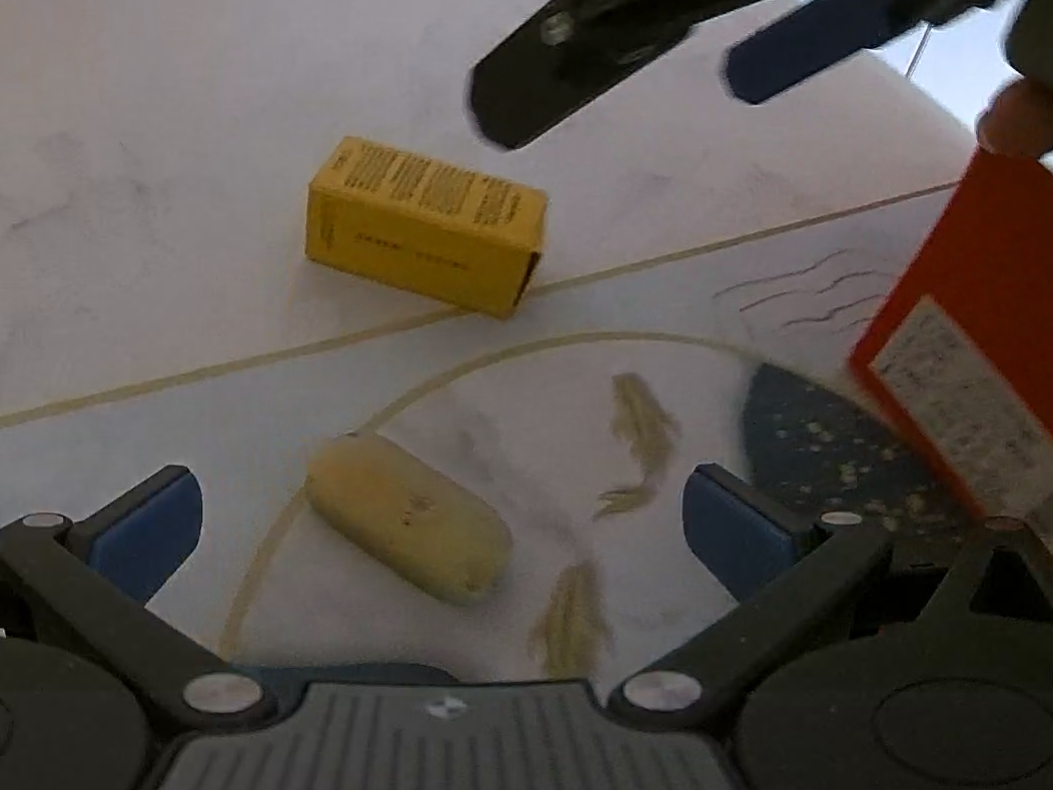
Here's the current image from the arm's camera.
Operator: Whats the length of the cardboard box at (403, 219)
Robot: roughly 71 mm
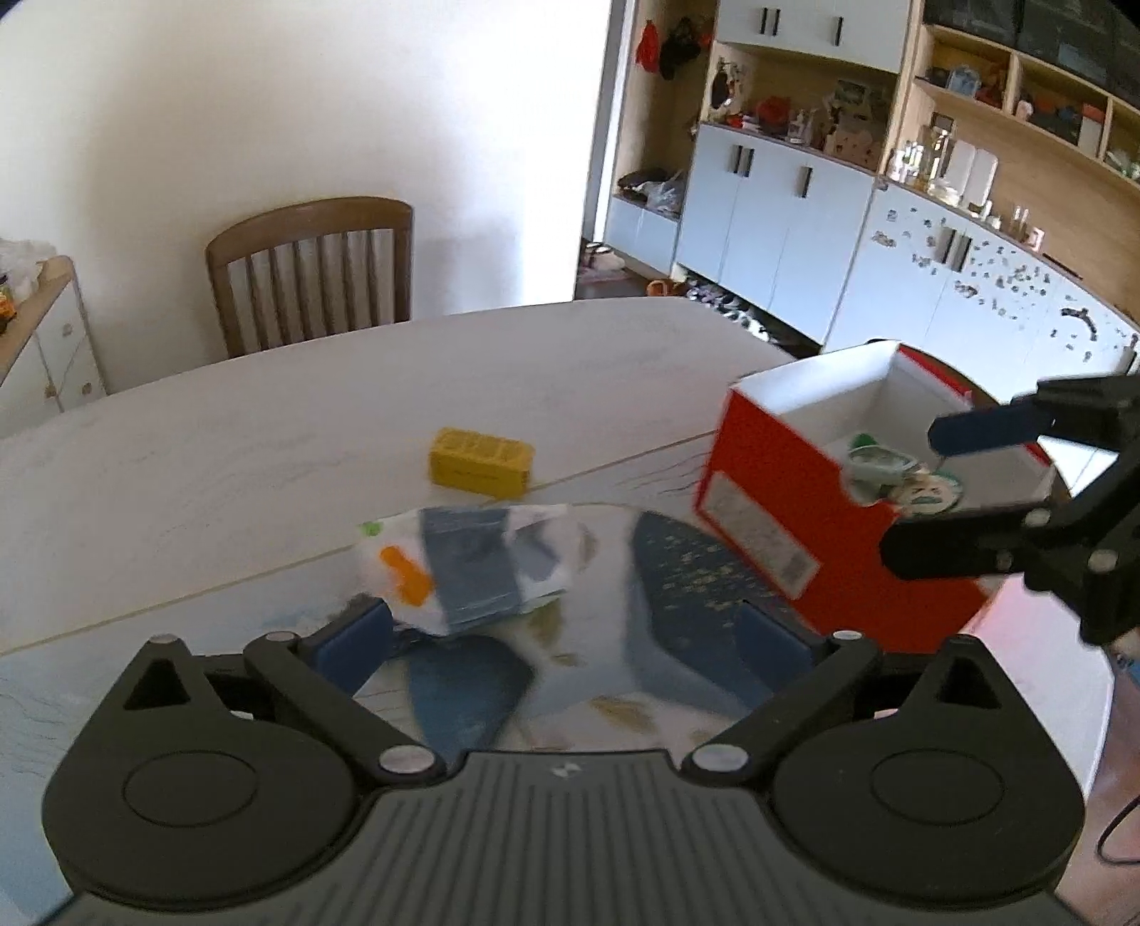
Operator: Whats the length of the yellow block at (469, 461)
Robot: roughly 70 mm
